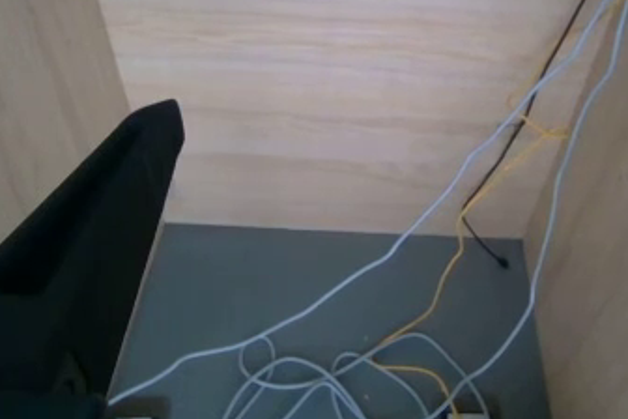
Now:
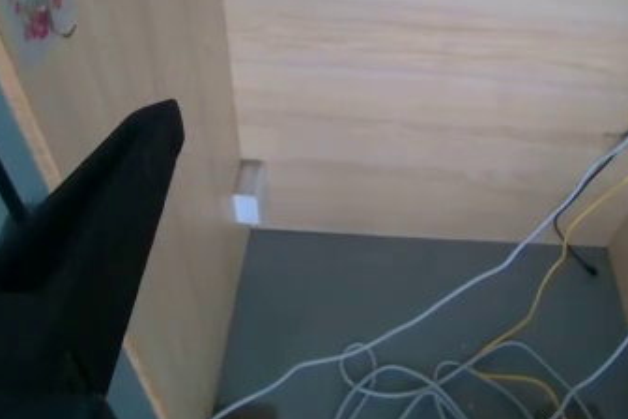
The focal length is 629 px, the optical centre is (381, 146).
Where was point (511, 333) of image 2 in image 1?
[413, 325]
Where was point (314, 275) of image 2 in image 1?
[223, 268]
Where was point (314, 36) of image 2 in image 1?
[190, 27]
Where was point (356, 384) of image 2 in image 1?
[251, 375]
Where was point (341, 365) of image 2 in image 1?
[239, 357]
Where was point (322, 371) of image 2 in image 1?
[215, 362]
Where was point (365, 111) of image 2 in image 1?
[254, 102]
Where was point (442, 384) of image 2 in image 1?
[338, 375]
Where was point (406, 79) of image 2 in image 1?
[288, 70]
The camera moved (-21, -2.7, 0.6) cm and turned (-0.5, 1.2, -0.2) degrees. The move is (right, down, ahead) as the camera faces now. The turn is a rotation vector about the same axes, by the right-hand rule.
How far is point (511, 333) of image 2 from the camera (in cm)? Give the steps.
Match in image 1: (413, 325)
Lens distortion: small
With the camera's turn undone = (413, 325) rotated by (0.5, -1.2, 0.2) degrees = (399, 319)
Shift in x = 399 − 511 = -112 px
Pixels from centre = 399 − 381 = 18 px
Depth = (focal length × move right − pixels from centre × move ahead) / shift = (629 × (-21) − 18 × 0.6) / (-112) = (-13209 − 10.8) / (-112) = -13219.8 / (-112) = 118.0 cm
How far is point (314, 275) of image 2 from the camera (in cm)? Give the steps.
Match in image 1: (223, 268)
Lens distortion: small
With the camera's turn undone = (223, 268) rotated by (0.5, -1.2, 0.2) degrees = (209, 262)
Shift in x = 209 − 314 = -105 px
Pixels from centre = 209 − 381 = -172 px
Depth = (focal length × move right − pixels from centre × move ahead) / shift = (629 × (-21) − (-172) × 0.6) / (-105) = (-13209 − (-103.2)) / (-105) = -13105.8 / (-105) = 124.8 cm
